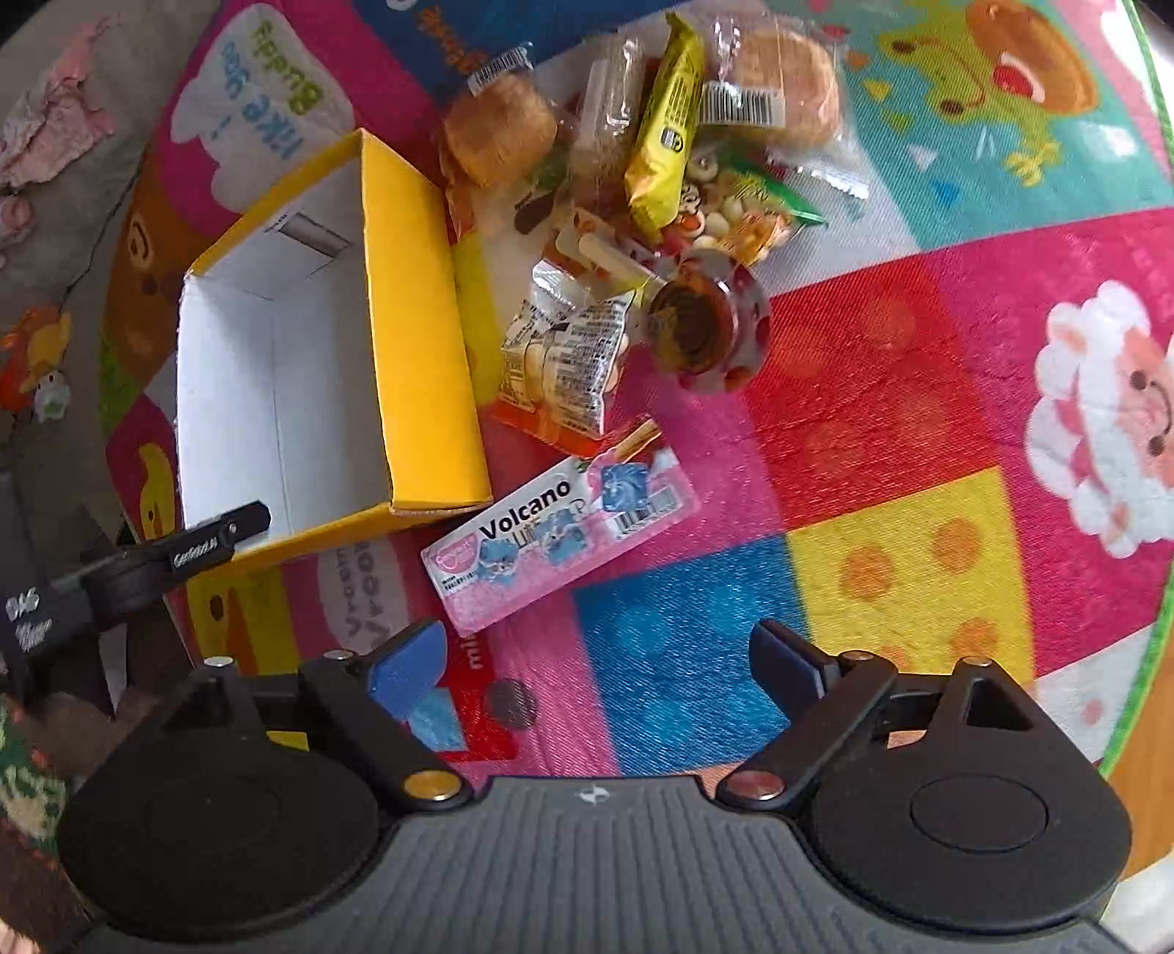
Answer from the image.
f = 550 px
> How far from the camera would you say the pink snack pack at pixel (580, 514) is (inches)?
It's about 8.6 in away.
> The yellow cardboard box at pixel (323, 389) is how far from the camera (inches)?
11.5 in.
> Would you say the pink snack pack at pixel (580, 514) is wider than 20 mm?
yes
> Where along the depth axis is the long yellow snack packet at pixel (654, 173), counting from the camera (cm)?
The camera is 18.8 cm from the long yellow snack packet at pixel (654, 173).
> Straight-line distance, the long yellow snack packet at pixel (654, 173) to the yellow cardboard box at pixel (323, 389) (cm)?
The distance is about 21.9 cm.
